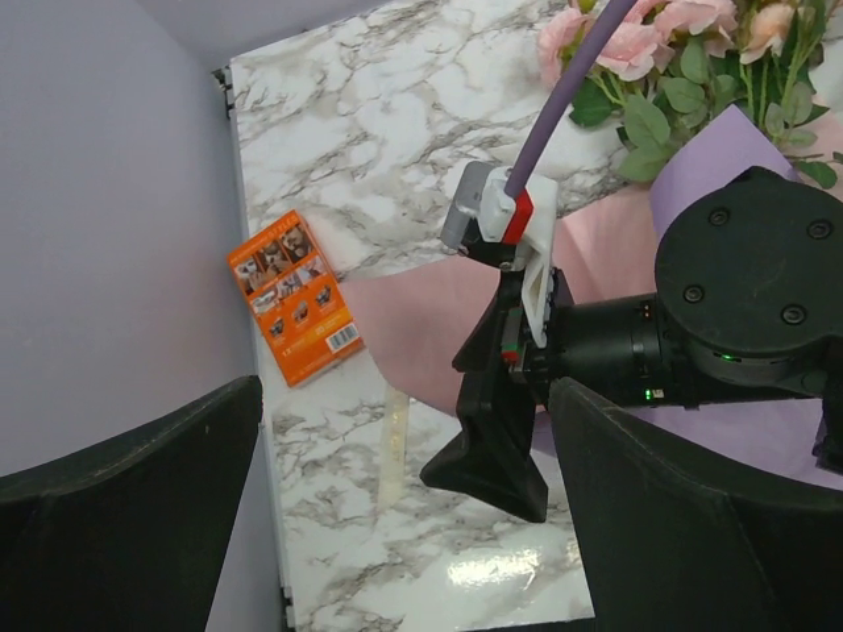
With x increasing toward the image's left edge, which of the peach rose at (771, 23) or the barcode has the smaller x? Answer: the peach rose
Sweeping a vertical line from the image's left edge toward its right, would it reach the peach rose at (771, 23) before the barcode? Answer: no
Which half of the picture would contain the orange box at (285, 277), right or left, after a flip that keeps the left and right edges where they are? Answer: left
